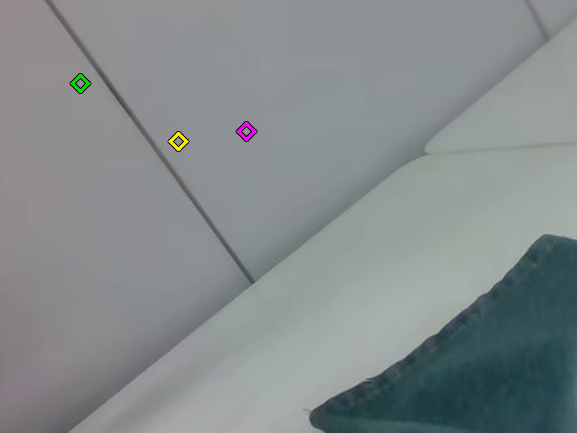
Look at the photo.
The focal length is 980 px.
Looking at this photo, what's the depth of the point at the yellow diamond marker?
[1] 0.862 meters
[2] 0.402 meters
1
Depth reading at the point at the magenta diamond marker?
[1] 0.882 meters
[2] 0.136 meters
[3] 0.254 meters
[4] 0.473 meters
1
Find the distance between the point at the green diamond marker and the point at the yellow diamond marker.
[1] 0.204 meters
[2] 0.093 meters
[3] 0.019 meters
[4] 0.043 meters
2
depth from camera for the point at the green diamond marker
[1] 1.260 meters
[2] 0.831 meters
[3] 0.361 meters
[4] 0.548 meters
2
